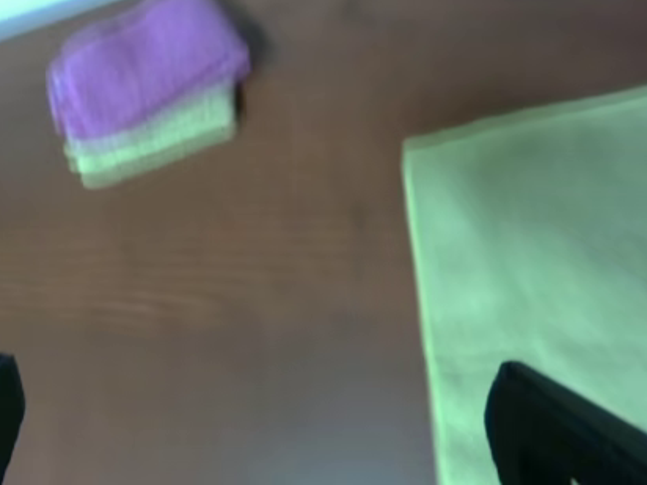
Which way should the purple towel @ 149,55 slide to get farther from the centre of the photo, right or left?
Answer: left
Where should a highlight box go to cover the cloth @ 195,124, right or left?
Answer: left
